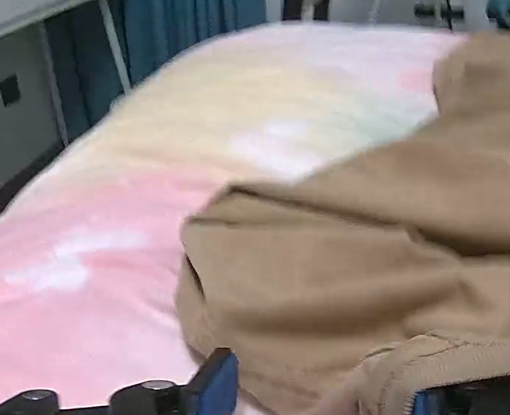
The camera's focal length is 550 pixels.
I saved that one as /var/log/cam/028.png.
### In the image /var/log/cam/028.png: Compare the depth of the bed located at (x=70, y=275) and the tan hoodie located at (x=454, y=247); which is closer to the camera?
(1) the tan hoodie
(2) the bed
(1)

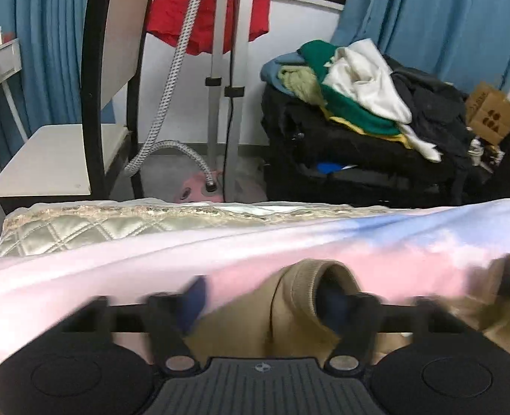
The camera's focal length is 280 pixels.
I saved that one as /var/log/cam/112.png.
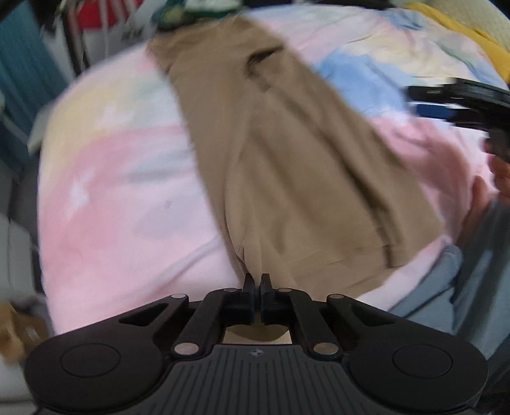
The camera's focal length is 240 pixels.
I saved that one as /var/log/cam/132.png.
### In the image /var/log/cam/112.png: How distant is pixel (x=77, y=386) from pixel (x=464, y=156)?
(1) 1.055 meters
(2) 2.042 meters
(1)

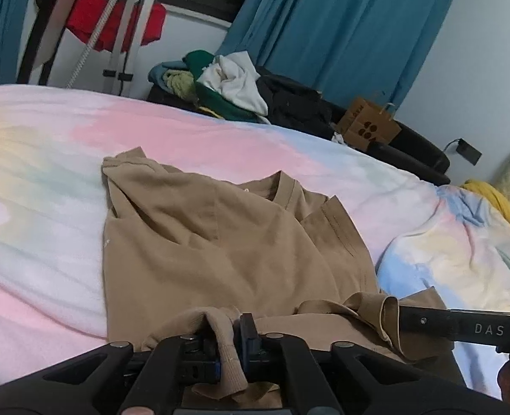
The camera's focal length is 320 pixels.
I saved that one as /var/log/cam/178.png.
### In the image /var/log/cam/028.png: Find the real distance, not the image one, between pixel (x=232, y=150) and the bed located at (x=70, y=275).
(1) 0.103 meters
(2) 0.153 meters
(2)

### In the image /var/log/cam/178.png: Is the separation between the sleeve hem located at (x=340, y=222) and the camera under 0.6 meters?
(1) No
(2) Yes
(2)

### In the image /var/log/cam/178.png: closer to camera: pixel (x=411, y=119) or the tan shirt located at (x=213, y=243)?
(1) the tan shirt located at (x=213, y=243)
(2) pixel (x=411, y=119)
(1)

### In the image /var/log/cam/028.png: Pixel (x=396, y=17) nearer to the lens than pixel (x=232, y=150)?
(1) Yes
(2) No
(2)

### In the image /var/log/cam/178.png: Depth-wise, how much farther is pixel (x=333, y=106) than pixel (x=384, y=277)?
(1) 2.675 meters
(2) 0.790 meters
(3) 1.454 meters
(3)

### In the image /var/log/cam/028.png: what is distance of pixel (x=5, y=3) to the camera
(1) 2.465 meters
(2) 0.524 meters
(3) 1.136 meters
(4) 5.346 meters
(3)

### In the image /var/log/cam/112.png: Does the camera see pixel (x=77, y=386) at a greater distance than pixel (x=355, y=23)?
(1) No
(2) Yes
(1)

